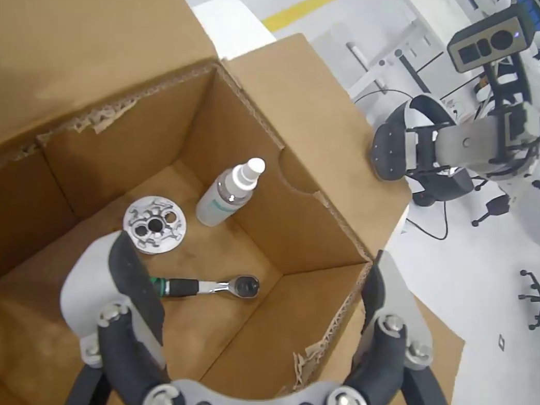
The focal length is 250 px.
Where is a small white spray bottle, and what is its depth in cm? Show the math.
Position in the image: (230, 191)
Opposite edges: (218, 177), (244, 203)
Size in the image = sqrt((244 - 218)^2 + (203 - 177)^2) = 37 px
Actual size: about 3.7 cm
Distance = focal length * actual size / size in the image = 250 * 3.7 / 37 = 25.0 cm
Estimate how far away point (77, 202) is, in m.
0.224
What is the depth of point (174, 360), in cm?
27.4
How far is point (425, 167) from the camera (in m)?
0.254
